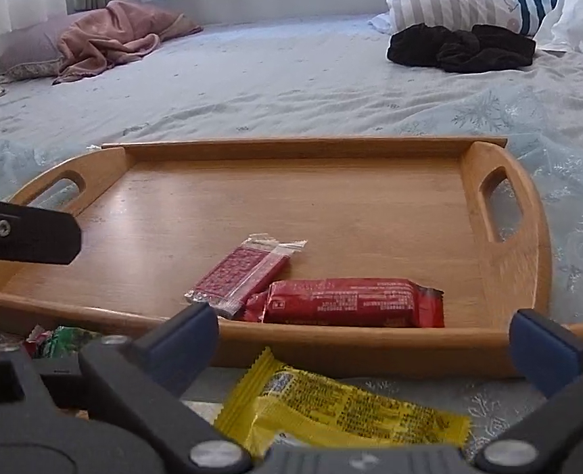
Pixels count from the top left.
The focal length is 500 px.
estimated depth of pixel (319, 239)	30.6 centimeters
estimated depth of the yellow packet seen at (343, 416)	17.2 centimeters
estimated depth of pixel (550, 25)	88.7 centimeters
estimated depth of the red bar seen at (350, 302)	22.3 centimeters
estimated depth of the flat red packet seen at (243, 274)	26.7 centimeters
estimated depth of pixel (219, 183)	39.5 centimeters
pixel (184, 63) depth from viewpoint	103.7 centimeters
